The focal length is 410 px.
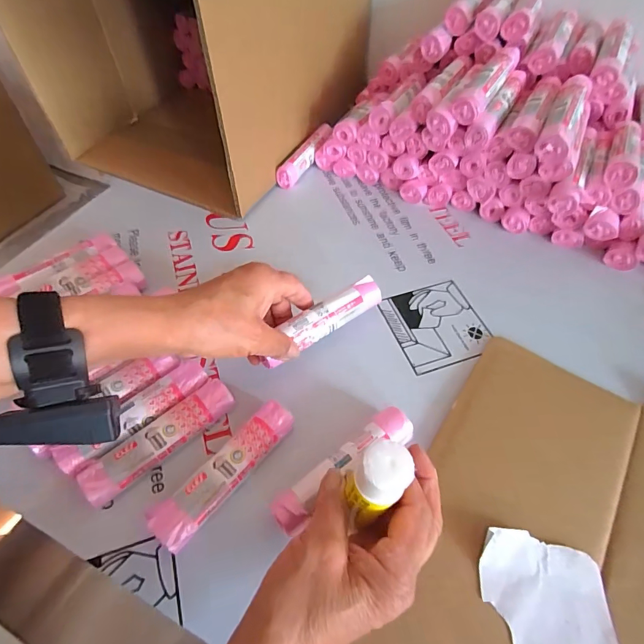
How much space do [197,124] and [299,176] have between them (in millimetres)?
211

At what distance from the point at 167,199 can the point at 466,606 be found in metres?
0.521

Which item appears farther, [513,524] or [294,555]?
[513,524]

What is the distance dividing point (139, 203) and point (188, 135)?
16.3 cm

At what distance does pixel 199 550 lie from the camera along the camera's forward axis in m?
0.293

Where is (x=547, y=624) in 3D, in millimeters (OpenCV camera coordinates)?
(142, 191, 256)

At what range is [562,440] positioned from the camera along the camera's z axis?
1.038 ft

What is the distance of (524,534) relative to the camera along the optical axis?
0.916ft

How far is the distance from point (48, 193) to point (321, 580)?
120.5 cm

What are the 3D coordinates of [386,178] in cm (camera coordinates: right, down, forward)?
(8.3, -18.5, 52.4)

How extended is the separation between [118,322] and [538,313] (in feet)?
1.259

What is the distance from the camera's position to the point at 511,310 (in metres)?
0.417

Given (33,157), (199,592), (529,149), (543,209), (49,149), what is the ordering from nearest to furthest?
(199,592)
(529,149)
(543,209)
(33,157)
(49,149)

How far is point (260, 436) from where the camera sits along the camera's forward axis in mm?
308

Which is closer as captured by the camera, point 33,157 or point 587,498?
point 587,498

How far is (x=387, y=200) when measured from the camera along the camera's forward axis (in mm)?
519

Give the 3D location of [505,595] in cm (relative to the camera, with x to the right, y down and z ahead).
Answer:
(11.9, 17.7, 26.3)

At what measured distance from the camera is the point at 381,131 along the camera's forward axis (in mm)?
484

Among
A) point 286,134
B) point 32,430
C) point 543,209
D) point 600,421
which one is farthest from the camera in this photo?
point 286,134

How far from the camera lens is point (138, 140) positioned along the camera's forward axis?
1.967 feet

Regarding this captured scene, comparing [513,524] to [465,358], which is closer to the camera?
[513,524]

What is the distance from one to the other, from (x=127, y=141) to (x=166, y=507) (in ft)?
1.768

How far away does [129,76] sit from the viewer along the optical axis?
0.596 meters
